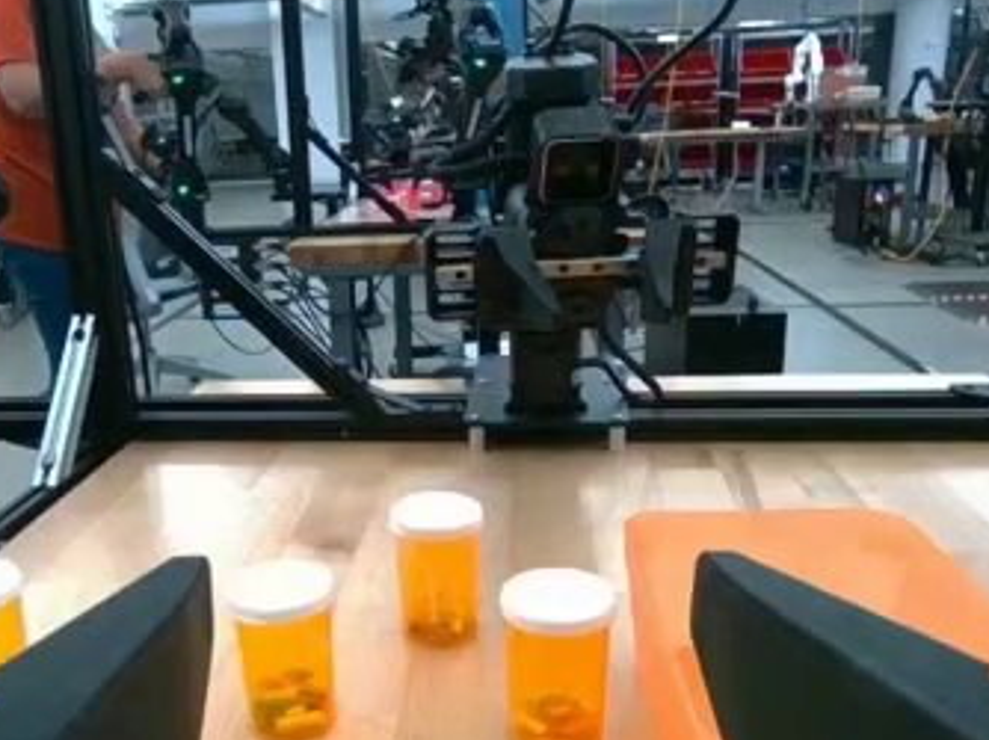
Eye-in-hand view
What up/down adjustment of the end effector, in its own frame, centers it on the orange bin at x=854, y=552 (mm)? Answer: Down 149mm.
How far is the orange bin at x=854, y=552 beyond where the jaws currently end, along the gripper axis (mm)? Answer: Around 300mm.
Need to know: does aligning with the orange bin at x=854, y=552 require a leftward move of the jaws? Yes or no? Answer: No.
